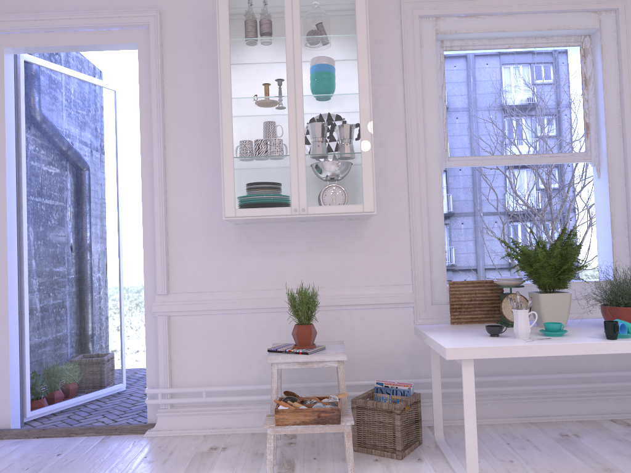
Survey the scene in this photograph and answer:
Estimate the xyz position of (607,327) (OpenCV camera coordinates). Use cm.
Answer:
(124, 39, 232)

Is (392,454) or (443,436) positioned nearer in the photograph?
(392,454)

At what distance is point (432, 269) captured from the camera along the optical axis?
3.34 metres

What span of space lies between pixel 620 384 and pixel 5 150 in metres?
3.97

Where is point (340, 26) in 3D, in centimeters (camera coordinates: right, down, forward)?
(13, -113, 295)

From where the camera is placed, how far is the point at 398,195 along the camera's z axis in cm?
332

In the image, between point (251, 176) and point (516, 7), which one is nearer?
point (251, 176)

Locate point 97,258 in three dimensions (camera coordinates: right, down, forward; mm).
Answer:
(-1641, 165, 4116)

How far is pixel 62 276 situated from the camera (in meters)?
3.82

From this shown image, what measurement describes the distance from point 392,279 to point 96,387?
238 cm

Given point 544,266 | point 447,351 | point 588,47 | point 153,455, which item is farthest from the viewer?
point 588,47

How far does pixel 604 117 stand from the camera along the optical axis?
337cm

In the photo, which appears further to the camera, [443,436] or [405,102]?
[405,102]

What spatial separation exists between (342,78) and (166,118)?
1.13 metres

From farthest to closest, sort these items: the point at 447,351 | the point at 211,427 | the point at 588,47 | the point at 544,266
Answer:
the point at 588,47, the point at 211,427, the point at 544,266, the point at 447,351

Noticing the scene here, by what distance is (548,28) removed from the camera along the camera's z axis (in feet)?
11.1

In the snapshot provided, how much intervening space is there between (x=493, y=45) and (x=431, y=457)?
2513mm

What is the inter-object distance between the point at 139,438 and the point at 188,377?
43cm

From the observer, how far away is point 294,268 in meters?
3.30

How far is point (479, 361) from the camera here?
3284 millimetres

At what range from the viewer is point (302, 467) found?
8.71ft

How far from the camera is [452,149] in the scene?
11.4ft

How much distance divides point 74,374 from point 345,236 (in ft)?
7.22
